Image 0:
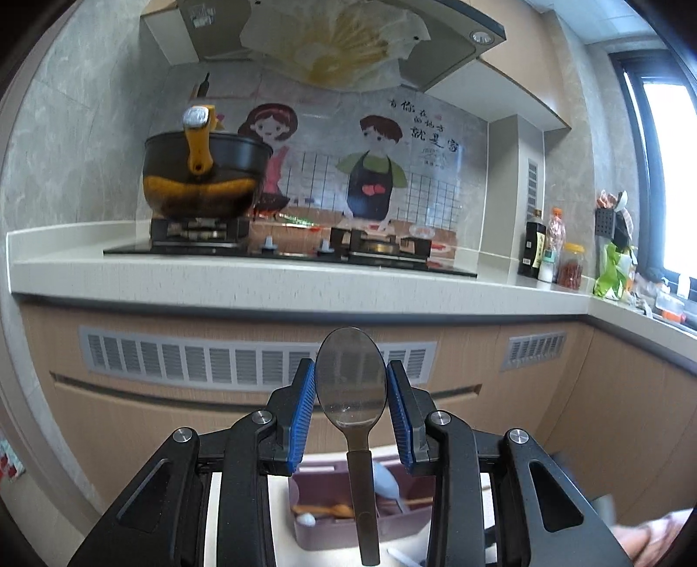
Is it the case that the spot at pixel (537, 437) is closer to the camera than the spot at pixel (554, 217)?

Yes.

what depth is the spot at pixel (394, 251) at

About 63.7cm.

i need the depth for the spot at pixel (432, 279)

About 36.2cm.

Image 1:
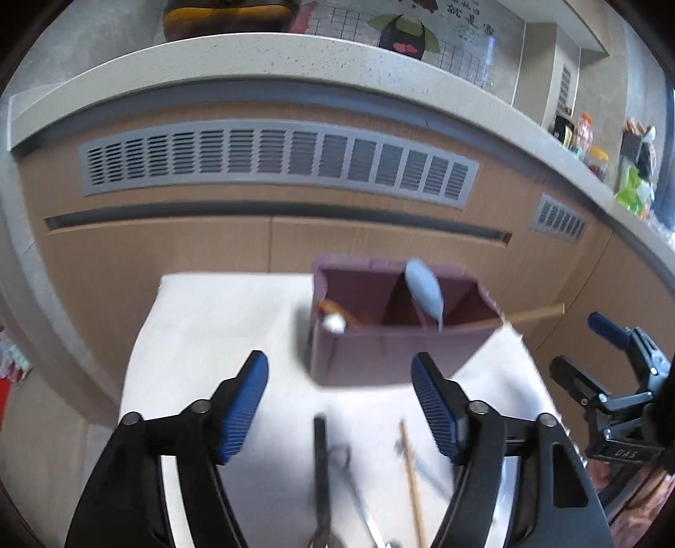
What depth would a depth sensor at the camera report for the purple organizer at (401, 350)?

About 21.3cm.

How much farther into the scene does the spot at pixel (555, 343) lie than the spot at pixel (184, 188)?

About 35.7cm.

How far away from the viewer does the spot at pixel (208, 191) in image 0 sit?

About 42.2cm.

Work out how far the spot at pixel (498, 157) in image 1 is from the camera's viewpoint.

About 31.7cm.

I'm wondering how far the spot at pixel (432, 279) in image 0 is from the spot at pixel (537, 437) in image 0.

About 80.0cm.

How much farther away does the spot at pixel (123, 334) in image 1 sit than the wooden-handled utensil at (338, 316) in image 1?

About 20.0cm.

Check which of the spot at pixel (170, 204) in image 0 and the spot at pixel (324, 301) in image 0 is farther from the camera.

The spot at pixel (170, 204) in image 0.

